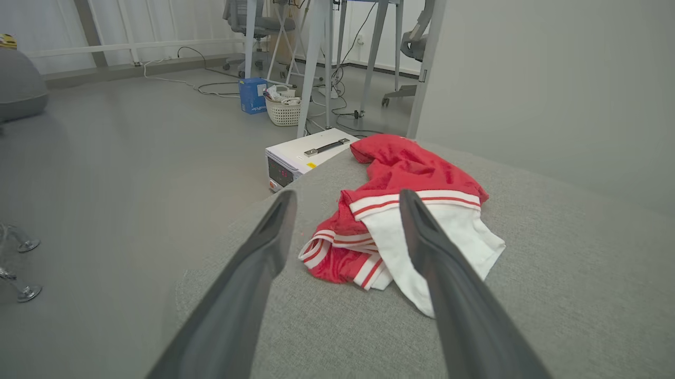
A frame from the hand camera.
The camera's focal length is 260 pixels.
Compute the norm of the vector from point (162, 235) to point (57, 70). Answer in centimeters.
219.9 cm
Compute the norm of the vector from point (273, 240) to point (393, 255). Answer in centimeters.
17.5 cm
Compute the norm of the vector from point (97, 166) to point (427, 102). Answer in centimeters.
139.2 cm
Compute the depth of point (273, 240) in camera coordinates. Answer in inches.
3.1 in
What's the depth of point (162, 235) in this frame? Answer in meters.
0.800 m
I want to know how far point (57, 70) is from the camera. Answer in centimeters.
186.2 cm
